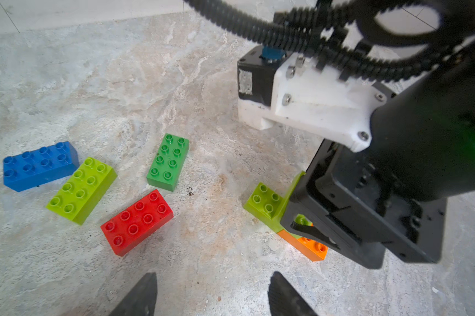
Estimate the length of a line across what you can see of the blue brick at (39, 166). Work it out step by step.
Actual span ≈ 3.5 cm
Opposite edges: (35, 150), (44, 183)
Span in the image = √((44 − 35)² + (183 − 150)²) = 34 px
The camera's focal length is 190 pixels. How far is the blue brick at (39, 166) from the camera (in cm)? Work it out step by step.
Distance = focal length × actual span / span in the image = 190 × 3.5 / 34 = 19.6 cm
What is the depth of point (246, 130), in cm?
27.4
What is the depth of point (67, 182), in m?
0.190
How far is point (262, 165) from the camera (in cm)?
24.9
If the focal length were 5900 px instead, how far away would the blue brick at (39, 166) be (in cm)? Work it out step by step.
Distance = focal length × actual span / span in the image = 5900 × 3.5 / 34 = 607.4 cm
